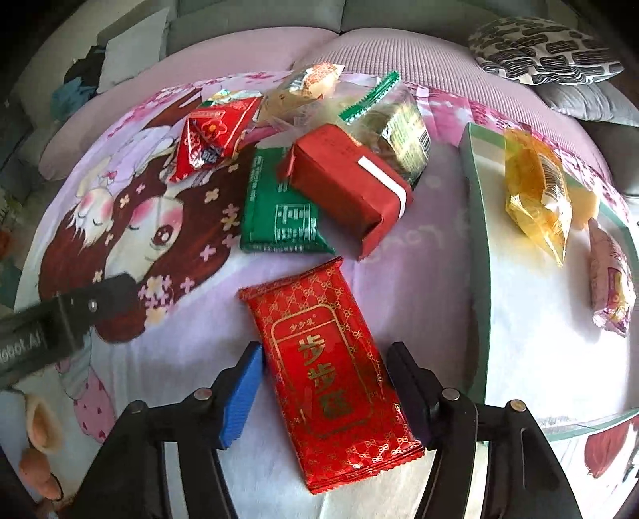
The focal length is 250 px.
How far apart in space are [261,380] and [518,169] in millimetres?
223

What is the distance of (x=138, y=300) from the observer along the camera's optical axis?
13.5cm

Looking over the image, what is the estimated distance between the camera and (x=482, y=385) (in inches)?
3.28

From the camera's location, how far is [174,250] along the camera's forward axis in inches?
5.83

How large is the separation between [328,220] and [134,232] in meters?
0.161

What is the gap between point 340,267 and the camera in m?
0.137

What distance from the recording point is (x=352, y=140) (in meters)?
0.121

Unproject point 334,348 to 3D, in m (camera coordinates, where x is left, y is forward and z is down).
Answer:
(-0.005, 0.113, 0.032)

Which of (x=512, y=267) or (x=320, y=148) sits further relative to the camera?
(x=512, y=267)

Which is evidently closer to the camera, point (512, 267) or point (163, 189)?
point (512, 267)

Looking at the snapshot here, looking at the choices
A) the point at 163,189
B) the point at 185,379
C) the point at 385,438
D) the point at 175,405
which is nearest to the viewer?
the point at 175,405

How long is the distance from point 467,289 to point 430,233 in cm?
4.2

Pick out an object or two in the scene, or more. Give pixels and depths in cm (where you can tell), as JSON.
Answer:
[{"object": "red triangular bag", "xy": [212, 136], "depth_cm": 13.5}, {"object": "cartoon-print blanket", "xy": [419, 256], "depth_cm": 13.9}, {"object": "yellow bag", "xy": [535, 192]}, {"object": "red gold-patterned packet", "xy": [332, 367], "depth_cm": 10.9}, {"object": "tan bag", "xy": [304, 92], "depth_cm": 16.0}, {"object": "green packet", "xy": [280, 208], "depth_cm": 12.8}]

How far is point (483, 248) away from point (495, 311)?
0.134 feet

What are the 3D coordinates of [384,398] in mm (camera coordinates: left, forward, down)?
(-28, 102, 54)

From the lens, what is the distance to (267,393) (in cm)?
11.4

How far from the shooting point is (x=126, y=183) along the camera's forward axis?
17.5cm

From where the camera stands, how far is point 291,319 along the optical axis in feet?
0.391
